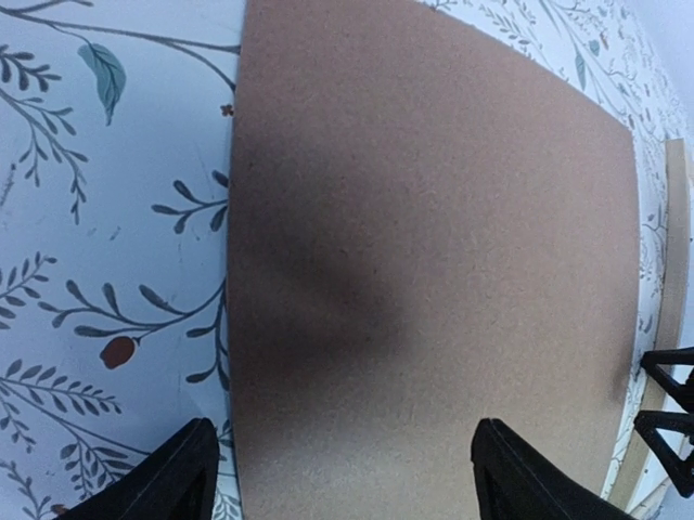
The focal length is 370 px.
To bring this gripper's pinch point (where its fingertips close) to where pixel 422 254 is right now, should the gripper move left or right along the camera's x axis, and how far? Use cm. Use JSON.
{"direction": "right", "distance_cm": 2.7}

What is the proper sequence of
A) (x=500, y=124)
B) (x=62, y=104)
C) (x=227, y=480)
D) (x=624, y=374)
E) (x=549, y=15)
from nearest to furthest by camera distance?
(x=62, y=104) < (x=227, y=480) < (x=500, y=124) < (x=549, y=15) < (x=624, y=374)

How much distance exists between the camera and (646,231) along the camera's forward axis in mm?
247

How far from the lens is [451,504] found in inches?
5.46

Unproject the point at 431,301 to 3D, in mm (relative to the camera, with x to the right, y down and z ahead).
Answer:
(31, 17, 129)

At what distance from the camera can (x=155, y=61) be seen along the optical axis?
0.09 metres

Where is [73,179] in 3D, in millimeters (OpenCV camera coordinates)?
(-72, -20, 79)

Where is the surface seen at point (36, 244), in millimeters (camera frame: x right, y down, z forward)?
(-81, -3, 74)

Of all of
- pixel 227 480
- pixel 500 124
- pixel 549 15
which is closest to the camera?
pixel 227 480

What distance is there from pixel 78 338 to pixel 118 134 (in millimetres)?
56

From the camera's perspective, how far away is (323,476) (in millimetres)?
111

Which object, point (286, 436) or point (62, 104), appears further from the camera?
point (286, 436)

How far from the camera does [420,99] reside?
128mm

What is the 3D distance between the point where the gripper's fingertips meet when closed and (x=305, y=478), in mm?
30

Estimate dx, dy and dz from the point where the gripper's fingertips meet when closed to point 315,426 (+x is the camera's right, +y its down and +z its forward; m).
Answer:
(-0.009, 0.003, 0.016)

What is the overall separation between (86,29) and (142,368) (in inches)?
3.95

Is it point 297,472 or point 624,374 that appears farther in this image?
point 624,374

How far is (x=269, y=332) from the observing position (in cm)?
10.4

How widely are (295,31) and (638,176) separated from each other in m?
0.30

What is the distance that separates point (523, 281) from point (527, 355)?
0.122ft

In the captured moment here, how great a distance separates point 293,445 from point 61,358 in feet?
0.24

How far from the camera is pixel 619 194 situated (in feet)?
0.70

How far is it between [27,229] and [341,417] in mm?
110

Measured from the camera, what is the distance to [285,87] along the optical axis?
0.10m

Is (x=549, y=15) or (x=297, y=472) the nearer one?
(x=297, y=472)

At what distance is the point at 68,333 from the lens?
78mm

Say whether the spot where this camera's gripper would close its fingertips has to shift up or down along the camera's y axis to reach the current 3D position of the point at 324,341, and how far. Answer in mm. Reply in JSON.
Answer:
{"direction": "up", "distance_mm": 25}
